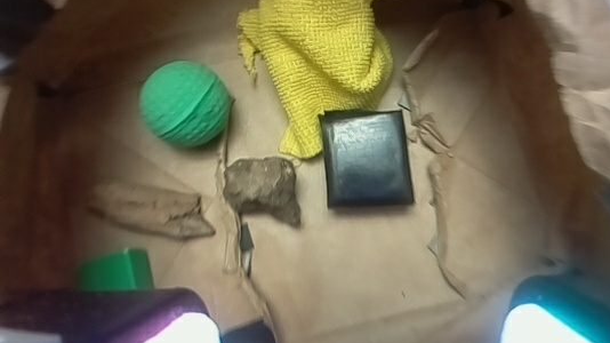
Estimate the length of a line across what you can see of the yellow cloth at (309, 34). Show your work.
Real size ≈ 7.2 cm
Edge pixels: (259, 5), (388, 79)
Size in the image = √((388 − 259)² + (79 − 5)²) = 149 px
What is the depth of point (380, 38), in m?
0.191
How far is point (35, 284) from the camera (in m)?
0.173
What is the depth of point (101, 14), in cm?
17.4
